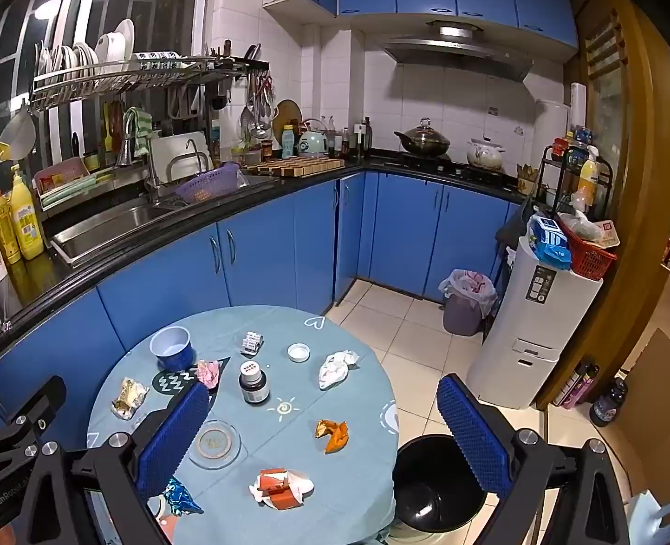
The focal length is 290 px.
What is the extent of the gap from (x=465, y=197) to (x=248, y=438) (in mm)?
1482

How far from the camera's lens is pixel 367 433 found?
1.239 ft

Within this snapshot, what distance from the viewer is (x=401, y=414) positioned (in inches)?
41.25

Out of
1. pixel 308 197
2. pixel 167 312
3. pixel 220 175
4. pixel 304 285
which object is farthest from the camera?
pixel 304 285

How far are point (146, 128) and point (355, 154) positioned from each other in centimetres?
143.1

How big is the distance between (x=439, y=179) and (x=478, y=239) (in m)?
0.393

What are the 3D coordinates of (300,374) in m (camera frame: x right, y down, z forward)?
(-0.061, 0.180, 0.482)

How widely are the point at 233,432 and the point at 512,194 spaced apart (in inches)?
62.82

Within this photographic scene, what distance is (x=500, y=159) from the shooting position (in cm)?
141.3

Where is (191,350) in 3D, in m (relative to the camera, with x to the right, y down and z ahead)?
(-0.277, 0.146, 0.489)

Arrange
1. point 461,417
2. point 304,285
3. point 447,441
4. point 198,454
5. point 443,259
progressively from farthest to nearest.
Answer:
point 443,259
point 304,285
point 447,441
point 198,454
point 461,417

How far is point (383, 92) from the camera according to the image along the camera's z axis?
5.851ft

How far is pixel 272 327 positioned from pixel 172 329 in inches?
8.37

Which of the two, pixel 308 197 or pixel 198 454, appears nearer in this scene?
pixel 198 454

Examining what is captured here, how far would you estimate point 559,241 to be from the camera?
72.5 cm

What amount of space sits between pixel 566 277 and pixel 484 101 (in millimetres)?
1431

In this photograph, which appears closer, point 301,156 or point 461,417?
point 461,417

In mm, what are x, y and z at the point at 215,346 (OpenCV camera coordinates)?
(-244, 148, 532)

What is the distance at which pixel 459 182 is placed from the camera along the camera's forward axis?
4.531 ft

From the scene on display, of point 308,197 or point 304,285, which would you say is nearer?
point 308,197

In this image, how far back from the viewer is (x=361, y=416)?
40.4 cm

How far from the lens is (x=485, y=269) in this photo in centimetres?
150.1

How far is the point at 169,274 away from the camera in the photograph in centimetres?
62.5
